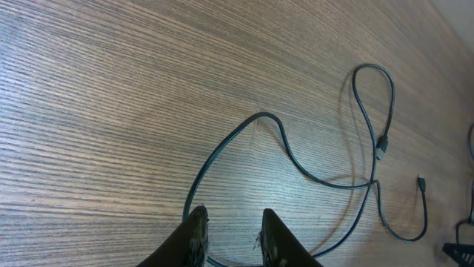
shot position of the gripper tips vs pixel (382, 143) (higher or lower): lower
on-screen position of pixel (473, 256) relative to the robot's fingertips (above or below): below
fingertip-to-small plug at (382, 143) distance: 0.289 m
